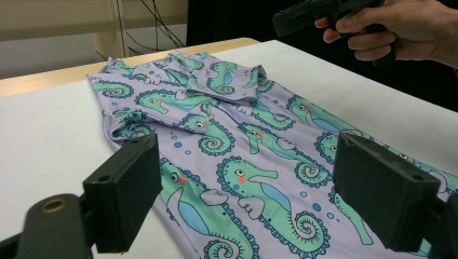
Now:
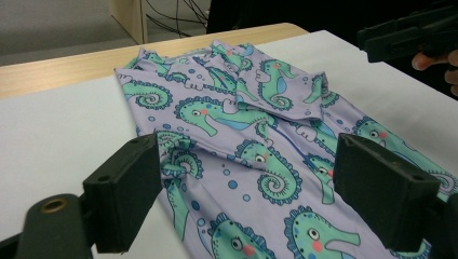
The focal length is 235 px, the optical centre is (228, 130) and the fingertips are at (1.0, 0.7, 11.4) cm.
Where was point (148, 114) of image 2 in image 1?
[112, 101]
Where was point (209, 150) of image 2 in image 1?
[157, 119]
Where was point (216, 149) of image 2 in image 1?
[163, 119]
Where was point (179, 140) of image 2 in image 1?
[133, 112]
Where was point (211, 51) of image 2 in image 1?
[169, 58]
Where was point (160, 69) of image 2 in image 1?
[124, 72]
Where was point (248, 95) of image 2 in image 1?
[197, 85]
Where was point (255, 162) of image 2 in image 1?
[196, 127]
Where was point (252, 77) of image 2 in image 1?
[202, 74]
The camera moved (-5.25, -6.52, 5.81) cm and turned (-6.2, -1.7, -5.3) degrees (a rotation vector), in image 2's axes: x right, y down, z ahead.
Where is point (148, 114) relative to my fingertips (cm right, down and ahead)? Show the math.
In image 1: (112, 101)
Lens distortion: small
Without the rotation = (112, 101) rotated by (6.2, 1.7, 5.3) degrees = (122, 65)
Parallax in y = 65 - 114 = -49 px
Pixels from centre = 65 - 130 = -65 px
Depth = (focal length * move down - pixels from centre * move ahead) / parallax = (235 * (-6.52) - (-65) * 5.81) / (-49) = (-1532.2 - (-377.65)) / (-49) = -1154.55 / (-49) = 23.6 cm
Right of the camera = (x - centre x) * depth / focal length = (148 - 228) * 23.6 / 235 = -8.0 cm
Down from the camera = (y - centre y) * depth / focal length = (114 - 130) * 23.6 / 235 = -1.6 cm
From the fingertips = (right, down, depth) - fingertips = (-8.0, -1.6, 23.6) - (1.0, 0.7, 11.4) = (-9.0, -2.3, 12.2) cm
Would closing now pinch that exact spot? no
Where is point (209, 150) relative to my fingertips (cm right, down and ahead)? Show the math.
In image 1: (157, 119)
Lens distortion: small
Without the rotation = (157, 119) rotated by (6.2, 1.7, 5.3) degrees = (166, 87)
Parallax in y = 87 - 150 = -63 px
Pixels from centre = 87 - 130 = -43 px
Depth = (focal length * move down - pixels from centre * move ahead) / parallax = (235 * (-6.52) - (-43) * 5.81) / (-63) = (-1532.2 - (-249.83)) / (-63) = -1282.37 / (-63) = 20.4 cm
Right of the camera = (x - centre x) * depth / focal length = (209 - 228) * 20.4 / 235 = -1.6 cm
Down from the camera = (y - centre y) * depth / focal length = (150 - 130) * 20.4 / 235 = 1.7 cm
From the fingertips = (right, down, depth) - fingertips = (-1.6, 1.7, 20.4) - (1.0, 0.7, 11.4) = (-2.6, 1.0, 9.0) cm
Would closing now pinch that exact spot? no
